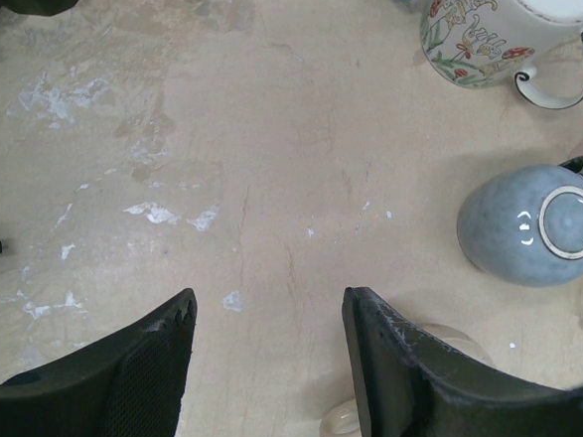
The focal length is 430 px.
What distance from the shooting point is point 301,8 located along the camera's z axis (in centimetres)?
37.6

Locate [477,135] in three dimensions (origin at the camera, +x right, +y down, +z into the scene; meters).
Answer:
(0.172, -0.077, 0.390)

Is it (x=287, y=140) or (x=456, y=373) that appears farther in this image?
(x=287, y=140)

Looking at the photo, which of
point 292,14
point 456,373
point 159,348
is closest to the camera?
point 456,373

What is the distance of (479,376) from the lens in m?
0.074

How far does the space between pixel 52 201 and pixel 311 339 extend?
231 millimetres

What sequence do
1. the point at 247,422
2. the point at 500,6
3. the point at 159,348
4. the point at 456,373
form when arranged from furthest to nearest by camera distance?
the point at 247,422
the point at 500,6
the point at 159,348
the point at 456,373

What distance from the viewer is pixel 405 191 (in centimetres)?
37.5

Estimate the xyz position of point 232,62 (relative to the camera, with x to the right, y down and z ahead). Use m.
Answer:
(-0.049, -0.132, 0.362)

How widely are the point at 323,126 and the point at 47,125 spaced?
22.0 centimetres

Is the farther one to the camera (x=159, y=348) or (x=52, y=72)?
(x=52, y=72)

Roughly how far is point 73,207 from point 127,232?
0.045 m

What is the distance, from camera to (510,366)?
375mm

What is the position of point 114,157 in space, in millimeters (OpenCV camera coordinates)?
(-140, -48, 341)

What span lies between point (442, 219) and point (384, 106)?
0.371ft

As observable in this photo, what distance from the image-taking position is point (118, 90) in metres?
0.346

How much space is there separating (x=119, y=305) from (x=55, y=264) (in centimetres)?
5.7

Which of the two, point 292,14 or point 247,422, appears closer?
point 247,422

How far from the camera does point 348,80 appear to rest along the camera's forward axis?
0.376m

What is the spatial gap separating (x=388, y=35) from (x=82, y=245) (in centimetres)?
31.7

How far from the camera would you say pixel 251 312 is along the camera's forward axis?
345 mm

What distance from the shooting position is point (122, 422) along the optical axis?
82 mm

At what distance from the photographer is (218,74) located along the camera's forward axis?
359 mm
